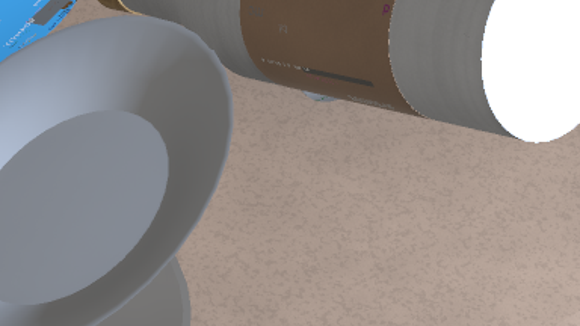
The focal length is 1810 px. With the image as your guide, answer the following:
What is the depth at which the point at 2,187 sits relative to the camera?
0.684 meters

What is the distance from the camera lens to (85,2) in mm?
818

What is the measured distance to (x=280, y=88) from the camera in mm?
790

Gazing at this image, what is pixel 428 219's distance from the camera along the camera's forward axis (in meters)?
0.742

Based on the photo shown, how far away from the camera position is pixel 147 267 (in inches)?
23.76

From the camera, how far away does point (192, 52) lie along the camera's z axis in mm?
658

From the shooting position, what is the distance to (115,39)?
68.6cm

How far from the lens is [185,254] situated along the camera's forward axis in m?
0.713

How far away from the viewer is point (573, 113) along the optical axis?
1.884 feet

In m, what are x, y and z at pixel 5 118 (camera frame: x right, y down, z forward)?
(-0.111, -0.017, 0.698)
